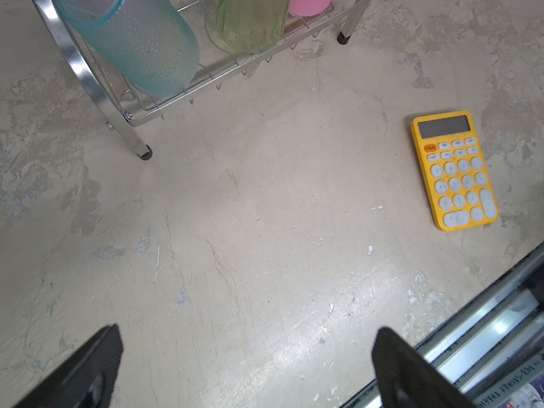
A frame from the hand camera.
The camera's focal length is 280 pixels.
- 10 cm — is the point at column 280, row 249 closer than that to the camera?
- No.
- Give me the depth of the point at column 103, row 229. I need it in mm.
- 292 mm from the camera.
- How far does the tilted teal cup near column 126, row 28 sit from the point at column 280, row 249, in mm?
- I get 249 mm.
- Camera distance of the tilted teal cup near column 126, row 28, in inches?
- 7.2 in.
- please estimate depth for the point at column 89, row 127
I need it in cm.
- The camera is 30.4 cm from the point at column 89, row 127.
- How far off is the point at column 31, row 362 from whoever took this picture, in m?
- Depth: 0.261 m.
